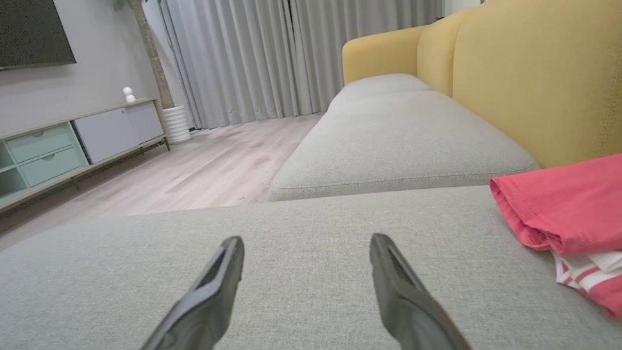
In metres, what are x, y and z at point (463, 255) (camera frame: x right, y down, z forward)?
(0.135, 0.072, 0.276)

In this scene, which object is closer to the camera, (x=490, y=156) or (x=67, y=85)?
(x=490, y=156)

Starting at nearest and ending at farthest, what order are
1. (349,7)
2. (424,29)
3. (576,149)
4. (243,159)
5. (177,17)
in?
(576,149)
(243,159)
(424,29)
(349,7)
(177,17)

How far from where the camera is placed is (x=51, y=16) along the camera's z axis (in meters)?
2.34

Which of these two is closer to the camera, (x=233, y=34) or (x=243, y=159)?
(x=243, y=159)

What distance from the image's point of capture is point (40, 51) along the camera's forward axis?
2.22 meters

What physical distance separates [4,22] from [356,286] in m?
2.85

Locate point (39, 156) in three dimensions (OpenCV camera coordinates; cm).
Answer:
(-164.2, -11.8, 185.9)

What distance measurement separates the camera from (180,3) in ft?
12.04

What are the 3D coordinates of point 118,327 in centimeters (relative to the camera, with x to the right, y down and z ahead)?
(-16.8, 13.2, 25.3)

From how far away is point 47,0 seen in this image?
2.32 metres

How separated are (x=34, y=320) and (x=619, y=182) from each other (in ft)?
1.79

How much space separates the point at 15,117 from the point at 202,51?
2.14 metres

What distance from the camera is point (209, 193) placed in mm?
1704

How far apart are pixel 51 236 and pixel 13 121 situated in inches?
87.53

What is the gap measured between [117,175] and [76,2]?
146.8 centimetres

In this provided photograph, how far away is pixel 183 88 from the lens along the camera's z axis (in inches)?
156.88

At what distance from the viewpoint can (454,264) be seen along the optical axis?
0.874 feet

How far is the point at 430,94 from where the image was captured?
1358 mm

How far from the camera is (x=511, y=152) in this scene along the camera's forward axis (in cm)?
62.3

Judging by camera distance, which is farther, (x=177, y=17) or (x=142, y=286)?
(x=177, y=17)

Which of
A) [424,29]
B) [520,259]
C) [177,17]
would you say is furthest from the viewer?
[177,17]

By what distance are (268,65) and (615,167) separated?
3715 millimetres
